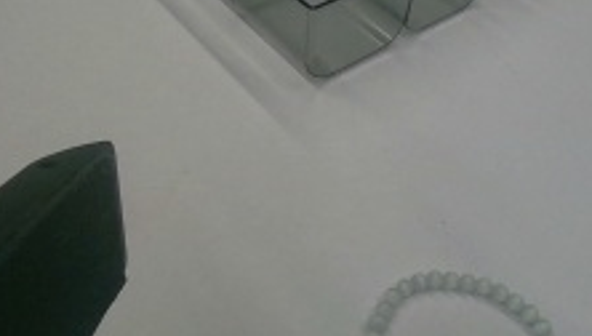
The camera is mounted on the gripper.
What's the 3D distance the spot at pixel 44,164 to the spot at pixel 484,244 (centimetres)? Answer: I'd say 16.9 cm.
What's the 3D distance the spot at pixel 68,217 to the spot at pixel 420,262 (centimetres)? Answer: I'd say 15.3 cm.
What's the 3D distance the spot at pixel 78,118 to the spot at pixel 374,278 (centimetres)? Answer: I'd say 13.7 cm.
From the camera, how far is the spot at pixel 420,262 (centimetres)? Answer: It's roughly 20.8 cm from the lens.
